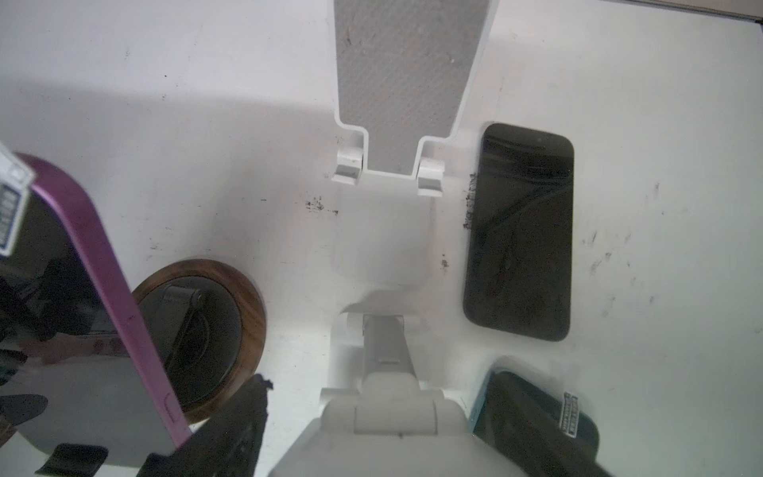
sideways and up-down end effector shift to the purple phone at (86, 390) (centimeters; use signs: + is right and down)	-11, 0
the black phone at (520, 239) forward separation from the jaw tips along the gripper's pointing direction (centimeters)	11
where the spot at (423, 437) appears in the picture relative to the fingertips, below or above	below
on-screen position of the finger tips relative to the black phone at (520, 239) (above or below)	below
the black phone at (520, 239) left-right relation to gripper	right
